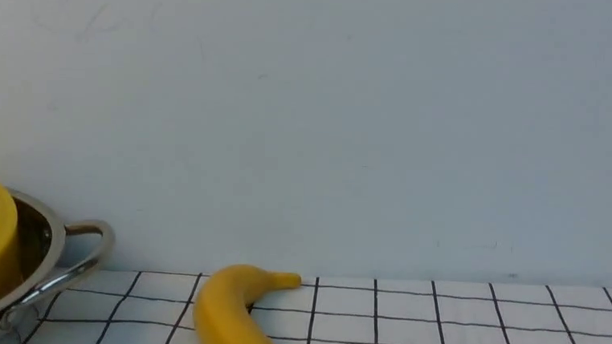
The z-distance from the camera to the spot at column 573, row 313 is 21in.
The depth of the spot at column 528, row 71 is 21in.
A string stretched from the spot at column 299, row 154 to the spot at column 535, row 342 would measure 9in.
